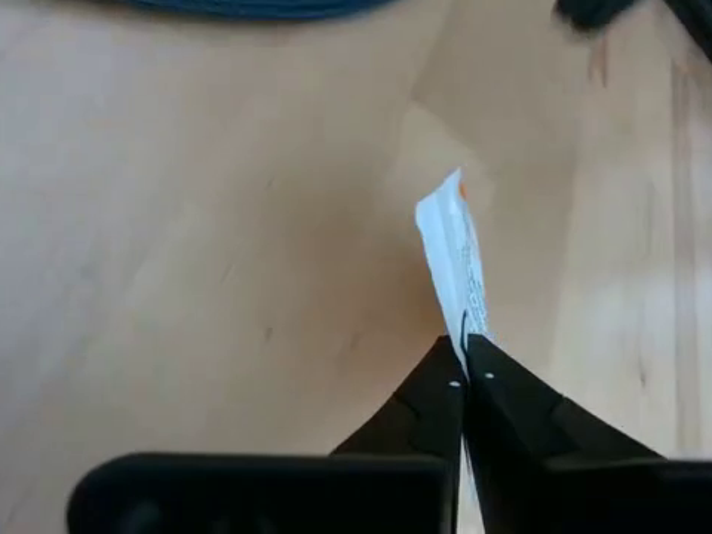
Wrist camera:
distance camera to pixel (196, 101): 134 millimetres
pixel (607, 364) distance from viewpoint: 201 millimetres
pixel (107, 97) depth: 122 millimetres
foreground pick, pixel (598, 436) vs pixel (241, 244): Pixel (598, 436)
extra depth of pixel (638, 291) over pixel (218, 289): 109 millimetres
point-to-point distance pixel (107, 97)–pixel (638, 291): 237 millimetres
